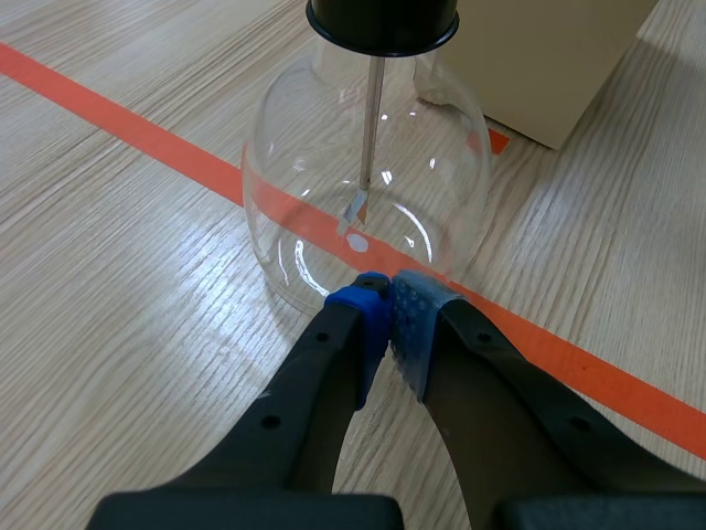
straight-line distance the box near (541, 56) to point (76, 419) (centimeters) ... 26.9
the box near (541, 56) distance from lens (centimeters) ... 22.4
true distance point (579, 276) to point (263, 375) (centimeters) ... 15.9
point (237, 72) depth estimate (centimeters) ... 27.0
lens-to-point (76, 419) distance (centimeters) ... 16.0
